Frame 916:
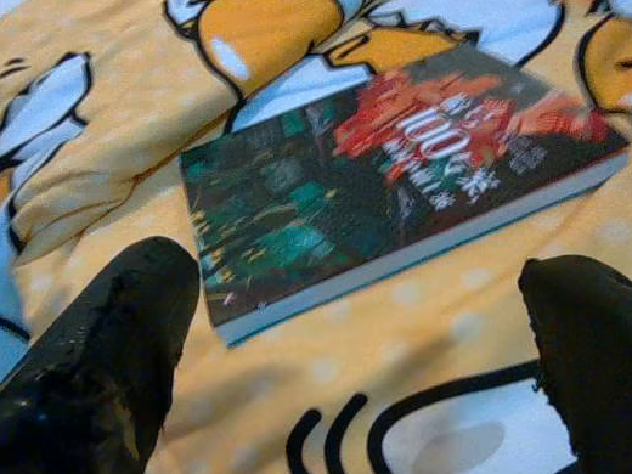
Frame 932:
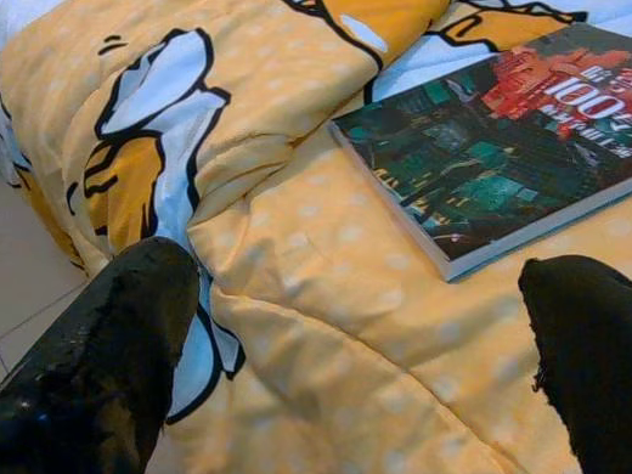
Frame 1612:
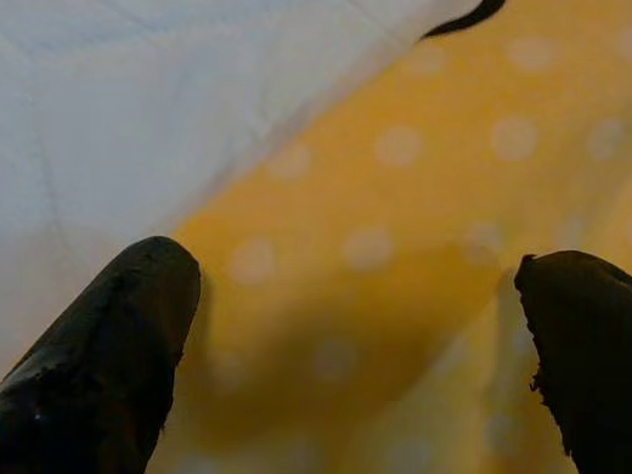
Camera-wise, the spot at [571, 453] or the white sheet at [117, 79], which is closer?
the spot at [571, 453]
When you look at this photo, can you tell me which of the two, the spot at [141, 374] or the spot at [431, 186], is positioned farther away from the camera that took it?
the spot at [431, 186]
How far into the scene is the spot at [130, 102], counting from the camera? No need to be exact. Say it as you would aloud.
thirteen centimetres
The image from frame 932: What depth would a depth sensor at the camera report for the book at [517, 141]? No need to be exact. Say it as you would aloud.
twenty-seven centimetres
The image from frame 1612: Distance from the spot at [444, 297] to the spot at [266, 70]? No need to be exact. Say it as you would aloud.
eight centimetres
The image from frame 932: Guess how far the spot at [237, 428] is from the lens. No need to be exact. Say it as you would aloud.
thirty centimetres
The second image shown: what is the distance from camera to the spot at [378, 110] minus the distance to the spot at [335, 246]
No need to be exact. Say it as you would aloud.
six centimetres
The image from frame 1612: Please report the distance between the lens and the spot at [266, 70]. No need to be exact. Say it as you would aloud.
fourteen centimetres
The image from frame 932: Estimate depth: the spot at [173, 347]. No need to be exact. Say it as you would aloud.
nine centimetres
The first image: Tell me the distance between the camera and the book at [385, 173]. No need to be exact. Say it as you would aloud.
twenty-four centimetres
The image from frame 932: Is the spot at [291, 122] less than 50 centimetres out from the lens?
yes
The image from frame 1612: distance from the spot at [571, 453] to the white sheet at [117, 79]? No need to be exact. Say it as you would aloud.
thirteen centimetres
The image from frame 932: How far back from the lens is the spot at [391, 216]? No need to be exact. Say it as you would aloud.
twenty-six centimetres
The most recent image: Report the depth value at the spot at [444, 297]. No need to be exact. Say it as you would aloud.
eleven centimetres
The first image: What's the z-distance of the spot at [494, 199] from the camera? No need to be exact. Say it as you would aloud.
twenty-one centimetres
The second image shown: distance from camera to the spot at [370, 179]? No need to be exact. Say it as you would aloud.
twenty-eight centimetres
